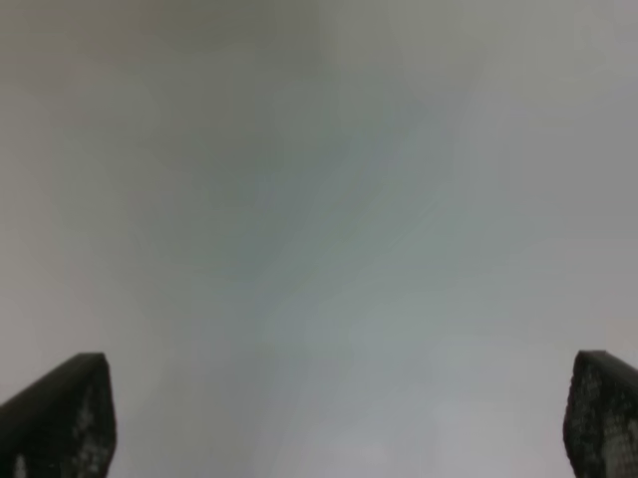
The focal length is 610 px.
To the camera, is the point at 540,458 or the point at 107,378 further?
the point at 540,458

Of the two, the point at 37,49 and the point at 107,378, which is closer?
the point at 107,378

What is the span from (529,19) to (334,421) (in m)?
0.195

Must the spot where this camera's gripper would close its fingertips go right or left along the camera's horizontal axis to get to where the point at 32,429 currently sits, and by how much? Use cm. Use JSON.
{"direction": "left", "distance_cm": 4.5}

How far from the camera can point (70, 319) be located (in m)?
0.264

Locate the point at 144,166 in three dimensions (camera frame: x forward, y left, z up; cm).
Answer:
(25.5, 7.4, 3.1)

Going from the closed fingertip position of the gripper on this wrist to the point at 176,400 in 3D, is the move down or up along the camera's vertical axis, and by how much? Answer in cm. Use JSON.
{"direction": "down", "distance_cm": 4.2}

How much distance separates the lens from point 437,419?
0.930ft

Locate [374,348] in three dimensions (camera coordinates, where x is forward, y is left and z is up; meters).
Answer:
(0.276, -0.024, -0.049)

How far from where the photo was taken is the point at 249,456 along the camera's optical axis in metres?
0.280

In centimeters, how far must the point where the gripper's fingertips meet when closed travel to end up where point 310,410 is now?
16.6

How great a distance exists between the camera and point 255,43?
9.80 inches

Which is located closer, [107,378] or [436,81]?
[107,378]

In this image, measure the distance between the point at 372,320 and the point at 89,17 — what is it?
0.564ft

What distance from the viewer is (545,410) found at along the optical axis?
286 mm

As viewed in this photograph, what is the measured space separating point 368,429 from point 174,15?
0.651 ft

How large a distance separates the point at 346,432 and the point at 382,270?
7.8 centimetres

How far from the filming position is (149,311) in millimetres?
266

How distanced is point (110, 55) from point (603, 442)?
222mm

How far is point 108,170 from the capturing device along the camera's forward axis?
0.254 meters

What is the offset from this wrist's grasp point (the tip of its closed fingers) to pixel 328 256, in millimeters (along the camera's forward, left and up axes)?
(147, -1, 23)

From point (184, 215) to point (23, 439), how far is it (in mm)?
177

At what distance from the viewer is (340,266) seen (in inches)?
10.56

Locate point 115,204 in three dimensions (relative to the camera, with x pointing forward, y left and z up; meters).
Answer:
(0.257, 0.087, 0.015)

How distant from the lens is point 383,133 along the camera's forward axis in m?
0.260
